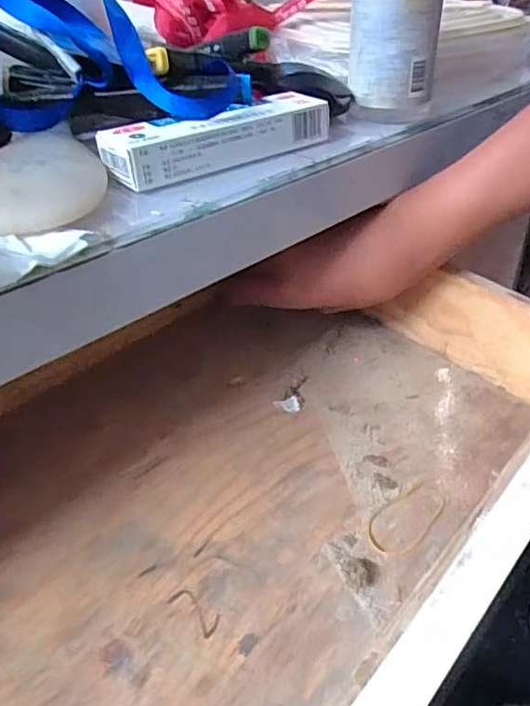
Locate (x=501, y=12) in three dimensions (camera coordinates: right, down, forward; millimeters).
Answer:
(208, -301, 476)

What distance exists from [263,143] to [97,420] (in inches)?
8.18

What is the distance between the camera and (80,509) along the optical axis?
0.338m

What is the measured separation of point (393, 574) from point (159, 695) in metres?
0.125

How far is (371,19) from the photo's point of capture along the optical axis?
326mm

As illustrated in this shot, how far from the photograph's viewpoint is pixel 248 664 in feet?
0.904

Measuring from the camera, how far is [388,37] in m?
0.328

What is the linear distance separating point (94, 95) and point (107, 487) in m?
0.223

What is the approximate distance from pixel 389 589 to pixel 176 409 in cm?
17.7

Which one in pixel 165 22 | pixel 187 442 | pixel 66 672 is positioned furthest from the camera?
pixel 165 22

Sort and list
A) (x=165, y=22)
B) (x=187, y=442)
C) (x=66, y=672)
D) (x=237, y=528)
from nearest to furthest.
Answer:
(x=66, y=672) → (x=237, y=528) → (x=187, y=442) → (x=165, y=22)

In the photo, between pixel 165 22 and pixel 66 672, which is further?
pixel 165 22

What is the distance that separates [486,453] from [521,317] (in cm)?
9.2

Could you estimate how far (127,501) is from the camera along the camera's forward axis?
0.340m

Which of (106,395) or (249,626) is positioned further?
(106,395)

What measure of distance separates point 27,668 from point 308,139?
297 mm

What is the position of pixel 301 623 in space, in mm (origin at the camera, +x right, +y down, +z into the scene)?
(18, 131, 290)

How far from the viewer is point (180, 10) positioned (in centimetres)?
40.8

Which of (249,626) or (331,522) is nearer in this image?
(249,626)

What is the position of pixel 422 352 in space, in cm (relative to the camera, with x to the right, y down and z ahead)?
(12.2, -0.1, 44.1)

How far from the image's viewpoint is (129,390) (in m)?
0.406

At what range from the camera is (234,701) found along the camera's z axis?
0.865 ft

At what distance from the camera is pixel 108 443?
37.7 centimetres
